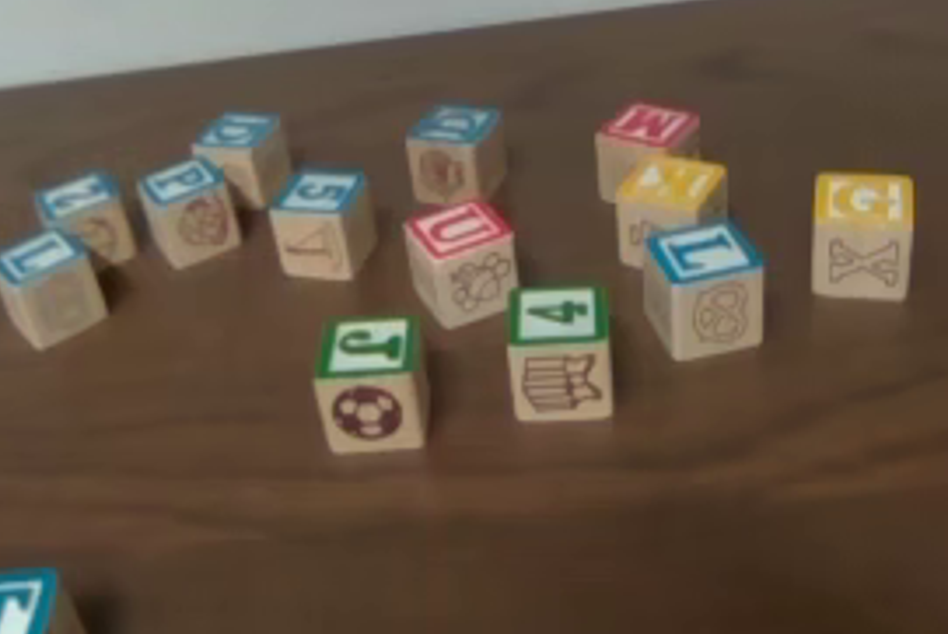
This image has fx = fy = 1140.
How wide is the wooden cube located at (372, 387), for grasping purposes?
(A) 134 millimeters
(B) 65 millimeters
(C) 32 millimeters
C
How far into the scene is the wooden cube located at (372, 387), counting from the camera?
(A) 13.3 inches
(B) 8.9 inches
A
